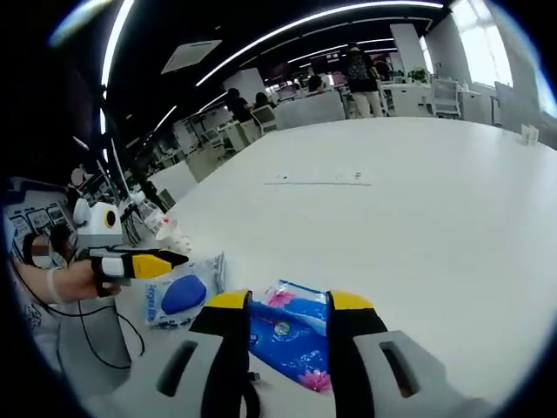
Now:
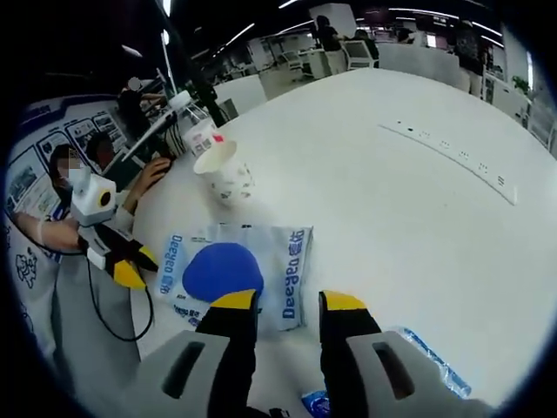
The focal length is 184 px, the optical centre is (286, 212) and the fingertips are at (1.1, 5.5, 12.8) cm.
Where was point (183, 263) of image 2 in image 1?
[159, 299]
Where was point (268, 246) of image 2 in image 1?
[205, 270]
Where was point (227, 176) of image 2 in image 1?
[175, 238]
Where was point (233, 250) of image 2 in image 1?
[188, 279]
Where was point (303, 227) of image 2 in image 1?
[219, 255]
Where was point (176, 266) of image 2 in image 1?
[155, 303]
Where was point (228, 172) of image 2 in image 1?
[175, 236]
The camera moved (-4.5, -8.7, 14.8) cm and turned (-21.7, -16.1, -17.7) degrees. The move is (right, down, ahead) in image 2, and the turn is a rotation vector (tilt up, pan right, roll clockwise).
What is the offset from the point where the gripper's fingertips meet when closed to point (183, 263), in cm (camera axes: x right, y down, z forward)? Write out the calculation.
In image 1: (159, 299)
Lens distortion: too large to triangulate
Depth: about 21.0 cm
Right of the camera: about -13.8 cm
Down from the camera: about 6.8 cm
Offset = (right, down, depth) - fingertips = (-13.8, 6.8, 21.0) - (1.1, 5.5, 12.8) = (-14.9, 1.3, 8.2) cm
Between the fingers? no
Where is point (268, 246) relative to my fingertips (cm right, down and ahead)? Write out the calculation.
In image 1: (205, 270)
Lens distortion: too large to triangulate
Depth: about 19.0 cm
Right of the camera = (x - centre x) * depth / focal length = (268 - 286) * 19.0 / 184 = -1.9 cm
Down from the camera = (y - centre y) * depth / focal length = (246 - 212) * 19.0 / 184 = 3.5 cm
Offset = (right, down, depth) - fingertips = (-1.9, 3.5, 19.0) - (1.1, 5.5, 12.8) = (-3.0, -2.0, 6.2) cm
Between the fingers? no
